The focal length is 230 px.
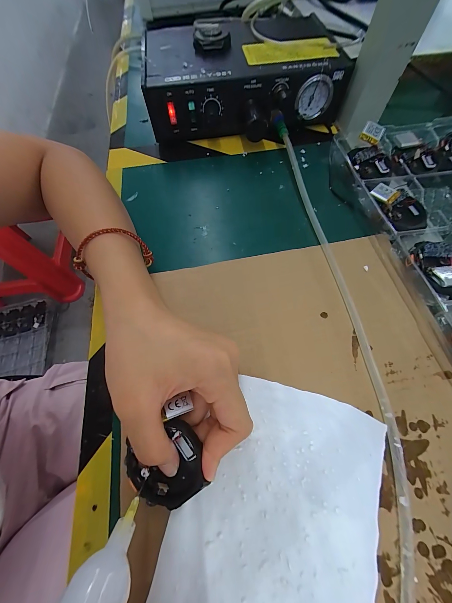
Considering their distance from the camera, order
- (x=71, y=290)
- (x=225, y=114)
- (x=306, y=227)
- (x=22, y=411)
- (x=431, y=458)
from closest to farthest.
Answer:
(x=431, y=458), (x=306, y=227), (x=225, y=114), (x=22, y=411), (x=71, y=290)

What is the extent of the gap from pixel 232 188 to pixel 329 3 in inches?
21.25

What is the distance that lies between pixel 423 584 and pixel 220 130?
43.4 cm

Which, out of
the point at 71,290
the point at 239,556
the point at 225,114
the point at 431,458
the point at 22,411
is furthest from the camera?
the point at 71,290

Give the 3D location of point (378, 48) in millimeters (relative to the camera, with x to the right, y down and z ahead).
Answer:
(157, -260, 236)

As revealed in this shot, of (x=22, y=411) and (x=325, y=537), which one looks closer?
(x=325, y=537)

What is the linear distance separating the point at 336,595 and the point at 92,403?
19.2cm

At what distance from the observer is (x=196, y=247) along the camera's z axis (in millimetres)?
239

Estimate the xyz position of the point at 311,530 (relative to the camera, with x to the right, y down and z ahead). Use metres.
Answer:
(0.052, 0.139, 0.139)

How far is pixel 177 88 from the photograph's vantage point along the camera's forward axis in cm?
25.2

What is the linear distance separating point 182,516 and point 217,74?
412 millimetres

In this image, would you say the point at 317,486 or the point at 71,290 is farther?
the point at 71,290

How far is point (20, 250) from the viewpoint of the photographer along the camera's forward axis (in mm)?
809

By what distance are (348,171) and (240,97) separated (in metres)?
0.152

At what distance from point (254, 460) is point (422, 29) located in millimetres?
407

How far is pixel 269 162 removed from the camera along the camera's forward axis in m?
0.289

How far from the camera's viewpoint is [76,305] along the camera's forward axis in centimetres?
104.3

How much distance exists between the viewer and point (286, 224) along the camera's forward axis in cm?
25.2

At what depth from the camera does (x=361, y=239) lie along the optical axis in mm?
230

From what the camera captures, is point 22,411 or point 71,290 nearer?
point 22,411

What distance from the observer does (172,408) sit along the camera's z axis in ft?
0.466

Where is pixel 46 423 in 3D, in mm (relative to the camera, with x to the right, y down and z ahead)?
(-258, 175, 330)

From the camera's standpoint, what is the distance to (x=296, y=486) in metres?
0.149
